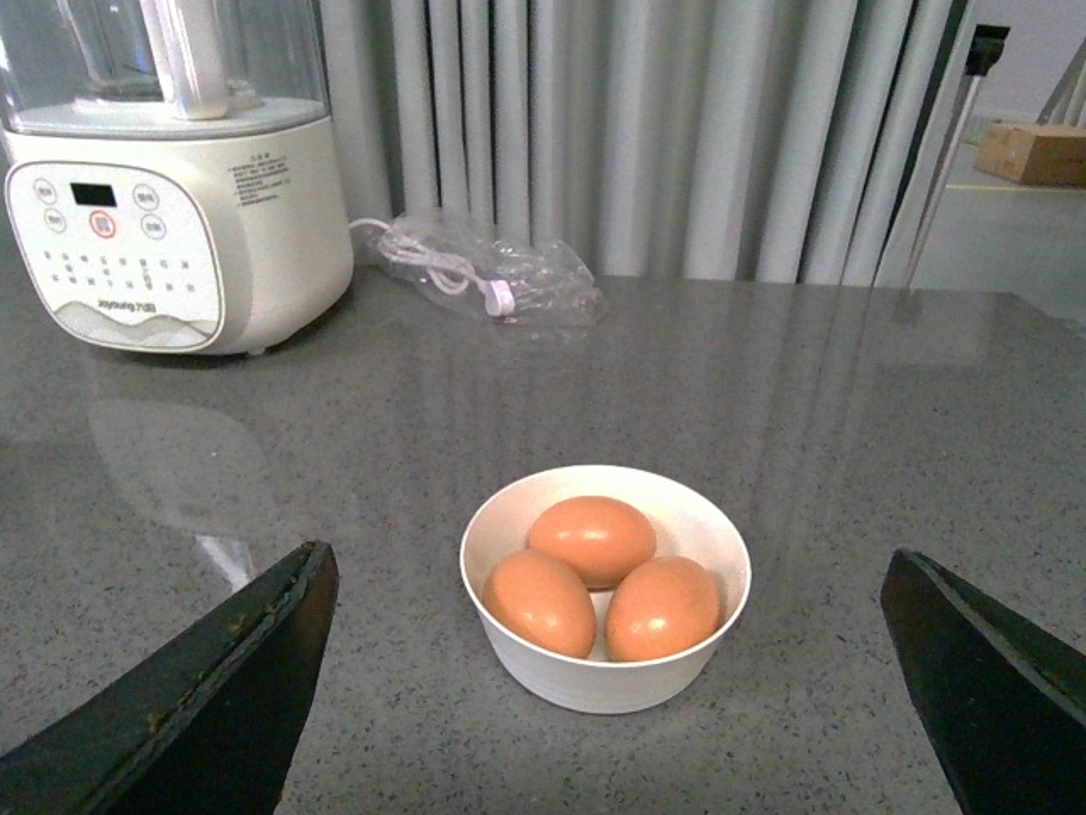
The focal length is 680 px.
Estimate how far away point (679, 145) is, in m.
0.68
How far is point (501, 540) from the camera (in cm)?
30.5
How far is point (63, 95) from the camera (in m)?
0.49
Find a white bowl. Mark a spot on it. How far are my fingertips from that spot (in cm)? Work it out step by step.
Where the fingertips would meet: pixel (597, 568), depth ≈ 10.0 cm
White bowl: pixel (691, 527), depth ≈ 30.9 cm
Forward = object depth - fingertip depth = 30.9 - 10.0 = 20.9 cm
Right of the fingertips ≈ 6.0 cm
Down from the fingertips ≈ 2.8 cm
Total distance = √(forward² + right² + down²) = √(20.9² + 6.0² + 2.8²) = 21.9 cm
